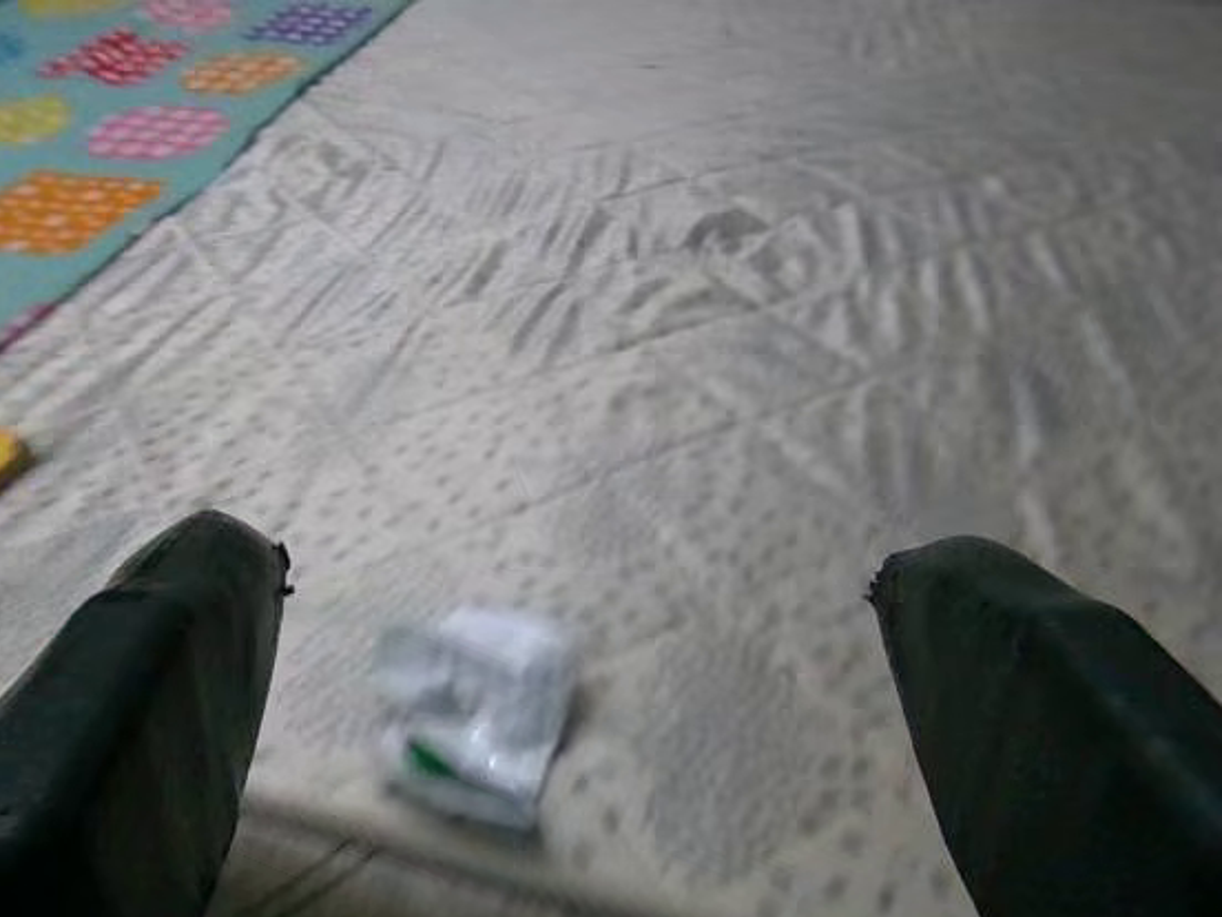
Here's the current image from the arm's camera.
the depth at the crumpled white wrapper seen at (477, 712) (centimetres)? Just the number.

32.0

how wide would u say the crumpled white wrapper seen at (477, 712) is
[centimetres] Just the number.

7.5

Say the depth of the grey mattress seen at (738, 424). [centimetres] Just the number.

48.1

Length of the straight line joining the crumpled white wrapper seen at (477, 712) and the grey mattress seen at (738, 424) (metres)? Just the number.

0.242

